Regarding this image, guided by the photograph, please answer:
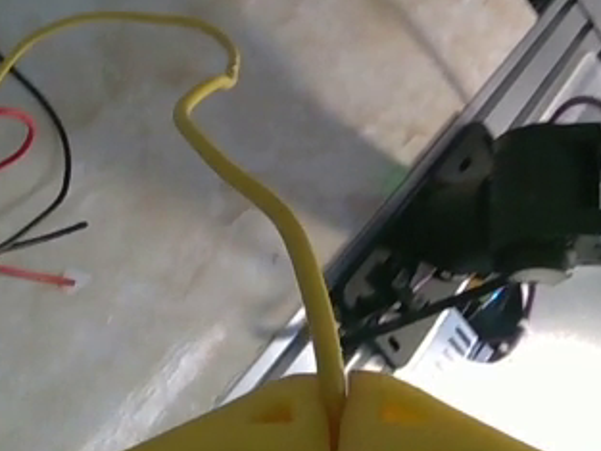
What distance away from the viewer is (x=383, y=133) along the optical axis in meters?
0.53

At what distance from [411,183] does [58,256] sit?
0.25m

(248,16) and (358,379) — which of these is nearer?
(358,379)

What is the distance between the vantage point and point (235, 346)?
1.438ft

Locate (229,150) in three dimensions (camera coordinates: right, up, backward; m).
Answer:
(-0.042, 0.046, -0.456)

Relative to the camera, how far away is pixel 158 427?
16.02 inches

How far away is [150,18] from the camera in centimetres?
43.6

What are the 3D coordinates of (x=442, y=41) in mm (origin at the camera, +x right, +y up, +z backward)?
(112, 144, -578)

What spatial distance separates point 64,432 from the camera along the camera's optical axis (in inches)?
14.96

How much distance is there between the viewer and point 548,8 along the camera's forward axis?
2.193ft

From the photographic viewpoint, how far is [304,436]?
0.08 metres

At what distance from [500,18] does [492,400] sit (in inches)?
12.27

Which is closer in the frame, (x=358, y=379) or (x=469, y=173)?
(x=358, y=379)

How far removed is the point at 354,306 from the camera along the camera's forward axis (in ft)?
1.57

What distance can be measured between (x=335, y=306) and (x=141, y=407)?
0.445ft

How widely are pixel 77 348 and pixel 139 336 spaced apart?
3.3cm

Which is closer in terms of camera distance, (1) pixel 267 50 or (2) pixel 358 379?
(2) pixel 358 379
